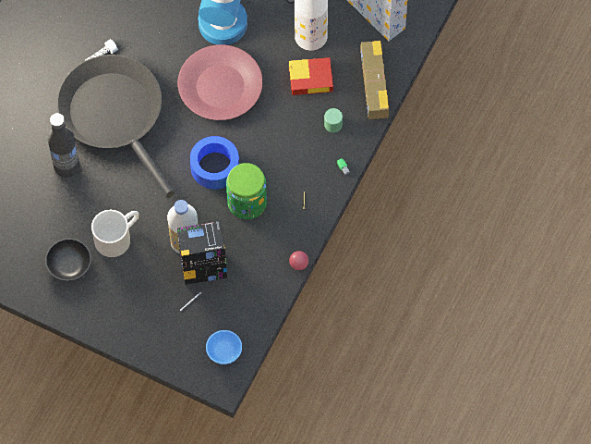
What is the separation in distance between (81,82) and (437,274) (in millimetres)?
1115

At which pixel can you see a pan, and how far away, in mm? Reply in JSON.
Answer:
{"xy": [113, 105], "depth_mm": 5536}

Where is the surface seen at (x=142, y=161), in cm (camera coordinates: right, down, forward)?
(-34.5, -13.6, 542.7)

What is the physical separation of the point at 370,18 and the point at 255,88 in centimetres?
32.2

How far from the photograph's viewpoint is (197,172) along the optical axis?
541.6 cm

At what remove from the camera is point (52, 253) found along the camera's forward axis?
17.617 feet

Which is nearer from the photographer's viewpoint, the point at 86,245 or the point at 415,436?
the point at 86,245

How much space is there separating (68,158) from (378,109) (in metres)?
0.712

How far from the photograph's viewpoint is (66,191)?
5.451 meters

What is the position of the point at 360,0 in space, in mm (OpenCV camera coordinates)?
(151, -513, 5582)

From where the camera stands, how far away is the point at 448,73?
6.351 metres

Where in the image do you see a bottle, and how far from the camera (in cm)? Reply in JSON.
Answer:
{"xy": [63, 148], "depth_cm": 533.6}

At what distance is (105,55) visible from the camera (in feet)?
18.191

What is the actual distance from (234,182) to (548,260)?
1135 mm

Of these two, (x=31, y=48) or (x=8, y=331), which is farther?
(x=8, y=331)

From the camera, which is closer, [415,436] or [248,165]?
[248,165]

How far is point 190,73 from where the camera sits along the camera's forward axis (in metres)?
5.560

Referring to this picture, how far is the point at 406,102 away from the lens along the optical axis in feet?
20.725

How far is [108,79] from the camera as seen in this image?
18.258ft
